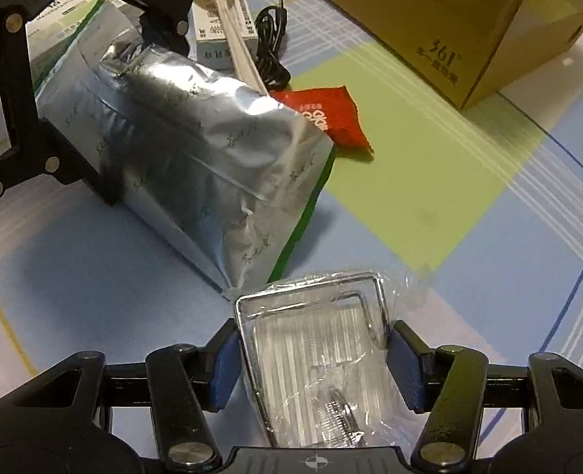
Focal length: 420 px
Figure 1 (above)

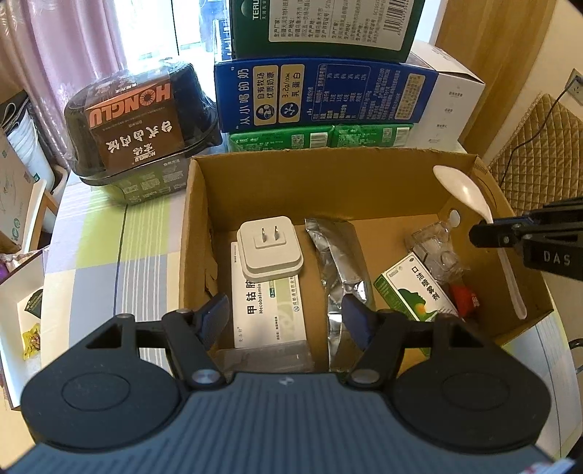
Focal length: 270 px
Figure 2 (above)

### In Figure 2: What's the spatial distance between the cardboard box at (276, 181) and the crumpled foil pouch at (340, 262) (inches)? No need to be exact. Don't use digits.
four inches

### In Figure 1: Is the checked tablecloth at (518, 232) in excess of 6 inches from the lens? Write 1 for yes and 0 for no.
1

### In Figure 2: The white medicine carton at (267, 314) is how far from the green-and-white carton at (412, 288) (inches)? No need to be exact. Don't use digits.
six inches

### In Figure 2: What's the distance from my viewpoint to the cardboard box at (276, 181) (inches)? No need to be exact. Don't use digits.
eleven inches

